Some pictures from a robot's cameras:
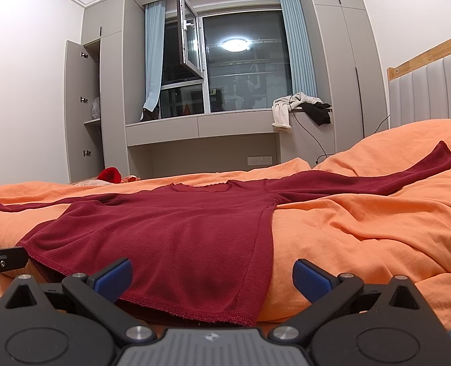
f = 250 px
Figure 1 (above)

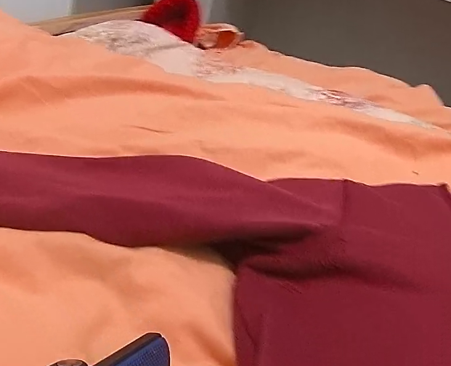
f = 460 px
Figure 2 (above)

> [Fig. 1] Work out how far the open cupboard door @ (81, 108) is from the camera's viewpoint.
2.23 m
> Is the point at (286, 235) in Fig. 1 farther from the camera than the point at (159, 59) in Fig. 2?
No
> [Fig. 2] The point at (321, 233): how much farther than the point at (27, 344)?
0.12 m
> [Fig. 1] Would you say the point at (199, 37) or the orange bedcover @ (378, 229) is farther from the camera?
The point at (199, 37)
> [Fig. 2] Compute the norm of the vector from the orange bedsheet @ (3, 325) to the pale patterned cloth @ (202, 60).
0.81 m
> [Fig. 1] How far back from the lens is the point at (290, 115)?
1.98 m
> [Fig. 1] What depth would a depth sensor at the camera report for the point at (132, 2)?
2.18 m
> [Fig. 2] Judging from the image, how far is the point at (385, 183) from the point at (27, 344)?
0.36 m
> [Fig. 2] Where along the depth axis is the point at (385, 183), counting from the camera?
0.44 m
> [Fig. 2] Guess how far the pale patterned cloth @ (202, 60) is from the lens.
0.93 m
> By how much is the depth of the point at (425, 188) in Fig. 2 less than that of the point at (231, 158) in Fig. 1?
2.19 m
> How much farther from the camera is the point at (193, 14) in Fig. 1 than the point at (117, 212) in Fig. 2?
2.15 m
